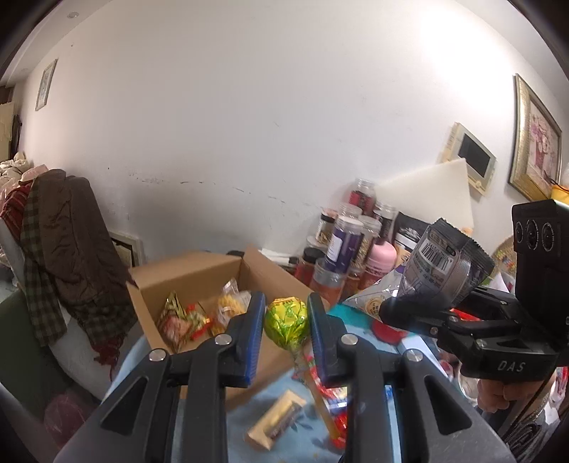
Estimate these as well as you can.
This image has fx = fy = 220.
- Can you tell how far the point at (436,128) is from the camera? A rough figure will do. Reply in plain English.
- The distance between the lens and the point at (436,128) is 47cm.
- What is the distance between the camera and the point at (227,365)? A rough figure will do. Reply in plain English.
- The range from the camera to the point at (227,365) is 7cm.
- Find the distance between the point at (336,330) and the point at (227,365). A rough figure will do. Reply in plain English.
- In the real scene, the point at (336,330) and the point at (227,365) are separated by 5cm, point to point.
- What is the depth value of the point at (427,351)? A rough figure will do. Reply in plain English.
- The point at (427,351) is at a depth of 38cm.
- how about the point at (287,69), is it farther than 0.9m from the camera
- no
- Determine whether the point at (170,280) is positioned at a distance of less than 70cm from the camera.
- yes
